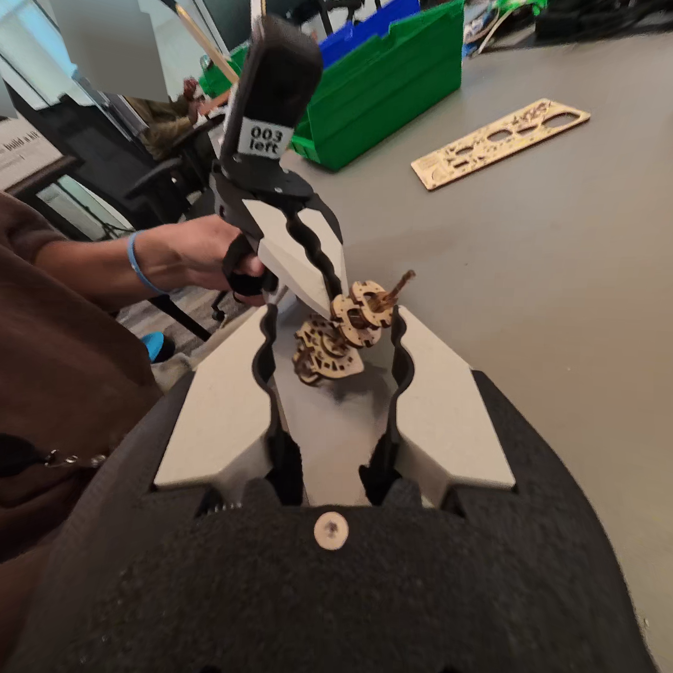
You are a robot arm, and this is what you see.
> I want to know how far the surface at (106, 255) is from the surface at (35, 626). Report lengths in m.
0.344 m
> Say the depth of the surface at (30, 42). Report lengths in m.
3.179 m
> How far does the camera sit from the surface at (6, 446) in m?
0.177 m
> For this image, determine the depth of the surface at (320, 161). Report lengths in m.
0.468 m
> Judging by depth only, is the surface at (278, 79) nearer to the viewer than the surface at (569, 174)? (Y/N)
Y
